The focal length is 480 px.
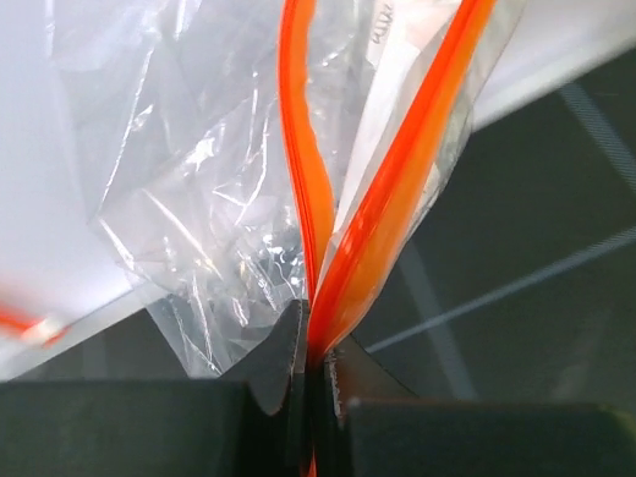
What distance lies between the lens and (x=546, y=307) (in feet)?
0.653

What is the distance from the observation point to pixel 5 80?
18.7cm

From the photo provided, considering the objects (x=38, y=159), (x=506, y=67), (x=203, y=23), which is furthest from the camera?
(x=506, y=67)

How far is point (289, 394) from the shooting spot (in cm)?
7.7

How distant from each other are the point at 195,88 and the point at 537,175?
16.0cm

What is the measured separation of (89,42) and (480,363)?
0.672ft

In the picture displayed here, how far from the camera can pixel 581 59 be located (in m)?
0.234

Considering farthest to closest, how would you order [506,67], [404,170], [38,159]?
[506,67], [38,159], [404,170]

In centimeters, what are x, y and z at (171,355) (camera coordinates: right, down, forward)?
(-8.5, 6.8, 27.5)

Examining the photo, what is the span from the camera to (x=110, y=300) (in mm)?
310

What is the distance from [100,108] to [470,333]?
18.9 cm

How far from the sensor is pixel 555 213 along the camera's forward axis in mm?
212

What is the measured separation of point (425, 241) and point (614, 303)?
84 millimetres

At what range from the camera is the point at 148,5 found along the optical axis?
186 millimetres

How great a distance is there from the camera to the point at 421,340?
21.7 cm

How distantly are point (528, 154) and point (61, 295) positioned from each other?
28.9 cm

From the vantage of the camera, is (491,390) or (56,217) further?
(56,217)

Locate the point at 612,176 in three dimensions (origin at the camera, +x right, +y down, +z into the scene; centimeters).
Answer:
(12.8, -2.7, 20.7)

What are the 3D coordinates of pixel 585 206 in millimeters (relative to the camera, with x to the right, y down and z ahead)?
(117, -14, 207)

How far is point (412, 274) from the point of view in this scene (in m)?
0.230

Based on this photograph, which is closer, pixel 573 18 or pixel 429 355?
pixel 429 355

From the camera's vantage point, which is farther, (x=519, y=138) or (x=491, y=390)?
(x=519, y=138)

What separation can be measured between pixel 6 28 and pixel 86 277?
166mm
